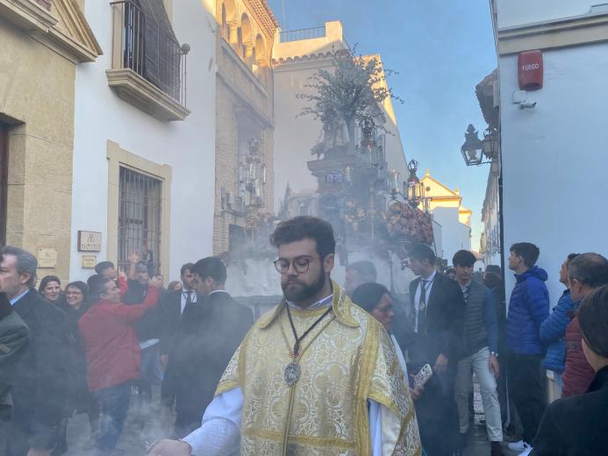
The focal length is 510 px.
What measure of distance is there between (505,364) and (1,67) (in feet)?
16.7

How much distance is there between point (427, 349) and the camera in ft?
11.6

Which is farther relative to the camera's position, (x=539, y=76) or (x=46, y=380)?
(x=539, y=76)

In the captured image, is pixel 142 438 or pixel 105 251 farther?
pixel 105 251

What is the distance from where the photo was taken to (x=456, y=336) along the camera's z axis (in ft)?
11.9

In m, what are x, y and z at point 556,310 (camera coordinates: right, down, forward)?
(1.46, 0.48, 2.97)

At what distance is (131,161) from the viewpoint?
6.13 meters

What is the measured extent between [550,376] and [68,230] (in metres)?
4.53

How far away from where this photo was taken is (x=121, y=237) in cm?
622

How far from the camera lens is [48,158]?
4996mm

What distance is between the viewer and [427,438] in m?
2.71

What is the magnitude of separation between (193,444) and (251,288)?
4.92m

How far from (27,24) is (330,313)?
14.2 feet

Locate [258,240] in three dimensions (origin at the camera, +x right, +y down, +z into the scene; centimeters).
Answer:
(-58, 16, 654)

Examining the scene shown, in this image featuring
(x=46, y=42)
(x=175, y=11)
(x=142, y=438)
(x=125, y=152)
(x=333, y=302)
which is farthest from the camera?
(x=175, y=11)

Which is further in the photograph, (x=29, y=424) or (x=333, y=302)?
(x=29, y=424)

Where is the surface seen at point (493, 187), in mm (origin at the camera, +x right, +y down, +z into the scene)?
(5499, -1183, 14888)

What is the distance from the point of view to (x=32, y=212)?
4762mm

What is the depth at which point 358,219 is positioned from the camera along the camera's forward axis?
17.2ft

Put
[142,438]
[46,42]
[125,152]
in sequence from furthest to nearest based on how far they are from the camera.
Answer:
[125,152]
[46,42]
[142,438]

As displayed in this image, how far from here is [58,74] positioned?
5.16m

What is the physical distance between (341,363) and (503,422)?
3650 mm

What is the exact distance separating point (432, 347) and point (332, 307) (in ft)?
6.94
